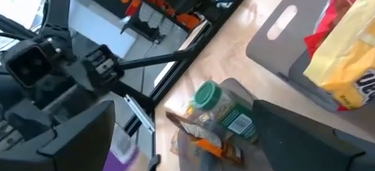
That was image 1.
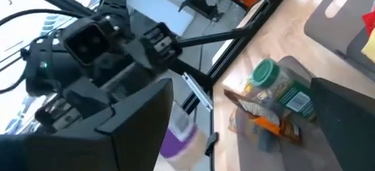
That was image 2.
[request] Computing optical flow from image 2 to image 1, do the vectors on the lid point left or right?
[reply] Left
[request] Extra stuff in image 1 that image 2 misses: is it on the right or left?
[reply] Right
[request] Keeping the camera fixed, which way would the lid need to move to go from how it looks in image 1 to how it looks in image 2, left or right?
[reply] Right
